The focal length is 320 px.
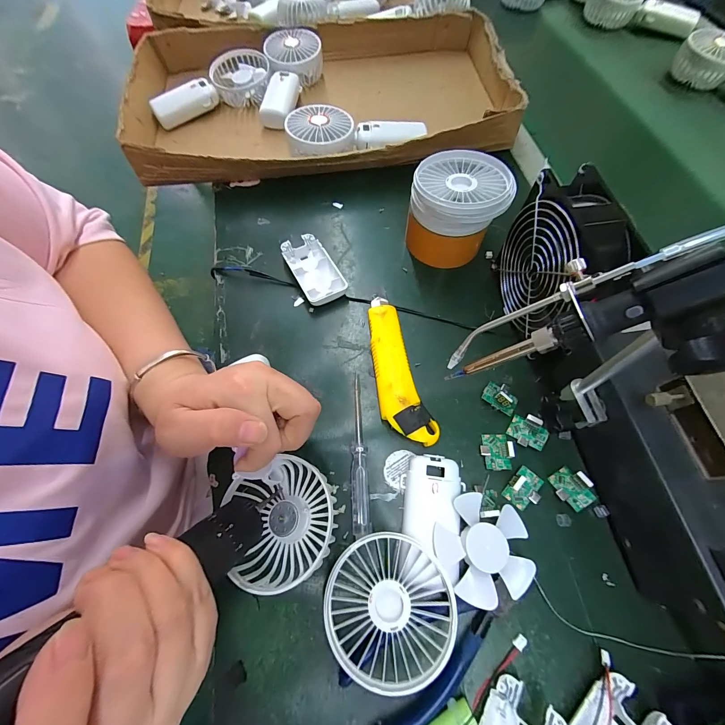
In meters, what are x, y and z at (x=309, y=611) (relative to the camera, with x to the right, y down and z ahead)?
(-0.039, 0.183, 0.237)

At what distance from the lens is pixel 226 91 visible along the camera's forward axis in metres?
0.481

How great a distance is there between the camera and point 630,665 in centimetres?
21.5

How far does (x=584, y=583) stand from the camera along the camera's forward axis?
0.237m

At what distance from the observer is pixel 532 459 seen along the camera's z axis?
272mm

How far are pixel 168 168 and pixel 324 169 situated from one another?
193 millimetres

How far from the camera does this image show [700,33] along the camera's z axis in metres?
0.494

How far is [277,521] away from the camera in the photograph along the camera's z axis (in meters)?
0.245

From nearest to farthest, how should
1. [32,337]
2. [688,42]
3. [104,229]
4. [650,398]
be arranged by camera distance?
1. [32,337]
2. [650,398]
3. [104,229]
4. [688,42]

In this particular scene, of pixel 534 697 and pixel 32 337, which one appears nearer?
pixel 32 337

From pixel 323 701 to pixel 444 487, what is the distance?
162 mm

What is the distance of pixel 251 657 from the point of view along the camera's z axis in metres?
0.228

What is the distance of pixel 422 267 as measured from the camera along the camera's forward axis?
372mm

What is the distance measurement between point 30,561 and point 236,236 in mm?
341

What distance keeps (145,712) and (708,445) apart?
1.053 ft

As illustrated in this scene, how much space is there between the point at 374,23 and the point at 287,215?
392 mm

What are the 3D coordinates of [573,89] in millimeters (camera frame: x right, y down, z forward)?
(444, -573, 679)

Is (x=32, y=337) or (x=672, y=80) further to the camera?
(x=672, y=80)

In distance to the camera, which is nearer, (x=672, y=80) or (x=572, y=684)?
(x=572, y=684)

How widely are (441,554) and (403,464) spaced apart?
7.1 cm

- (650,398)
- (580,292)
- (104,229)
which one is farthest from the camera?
(104,229)

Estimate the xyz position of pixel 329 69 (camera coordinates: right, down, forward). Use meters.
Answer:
(-0.059, -0.518, 0.571)

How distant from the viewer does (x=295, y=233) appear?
1.286ft
